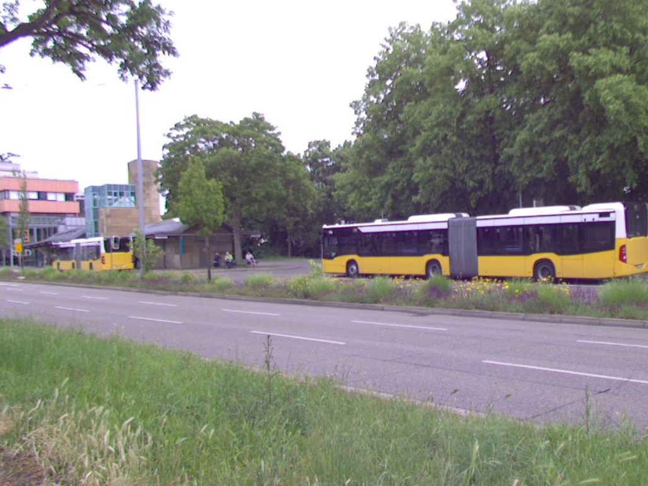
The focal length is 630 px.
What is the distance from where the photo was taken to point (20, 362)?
7.85 m

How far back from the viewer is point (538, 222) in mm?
24842

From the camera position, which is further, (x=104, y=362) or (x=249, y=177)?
(x=249, y=177)

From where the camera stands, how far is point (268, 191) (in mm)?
50625

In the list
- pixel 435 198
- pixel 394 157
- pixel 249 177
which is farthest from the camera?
pixel 249 177

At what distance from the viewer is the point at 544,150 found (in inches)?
1077

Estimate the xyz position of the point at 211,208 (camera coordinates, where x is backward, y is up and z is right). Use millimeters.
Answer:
(-28897, 1503, -4960)

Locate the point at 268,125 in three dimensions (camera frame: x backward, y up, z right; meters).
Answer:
(-55.21, 9.78, -4.62)

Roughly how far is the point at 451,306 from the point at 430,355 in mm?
7893

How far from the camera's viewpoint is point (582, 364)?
8481 millimetres

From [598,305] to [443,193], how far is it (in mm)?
18696

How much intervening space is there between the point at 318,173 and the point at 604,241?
181 feet

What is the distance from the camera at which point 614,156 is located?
81.1 ft

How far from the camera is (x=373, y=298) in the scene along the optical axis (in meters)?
19.8

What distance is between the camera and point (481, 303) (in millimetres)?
16933

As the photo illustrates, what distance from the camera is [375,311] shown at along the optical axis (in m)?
19.1

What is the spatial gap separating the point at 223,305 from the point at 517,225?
12199 mm

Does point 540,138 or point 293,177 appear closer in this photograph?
point 540,138

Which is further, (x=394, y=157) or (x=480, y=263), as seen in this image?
(x=394, y=157)

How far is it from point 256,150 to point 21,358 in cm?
4225

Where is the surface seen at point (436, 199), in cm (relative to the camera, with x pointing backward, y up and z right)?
(-3382, 228, 608)

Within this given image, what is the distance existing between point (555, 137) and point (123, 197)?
5537 centimetres

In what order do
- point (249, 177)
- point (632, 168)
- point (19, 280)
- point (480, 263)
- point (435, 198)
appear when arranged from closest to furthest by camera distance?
point (632, 168)
point (480, 263)
point (435, 198)
point (19, 280)
point (249, 177)
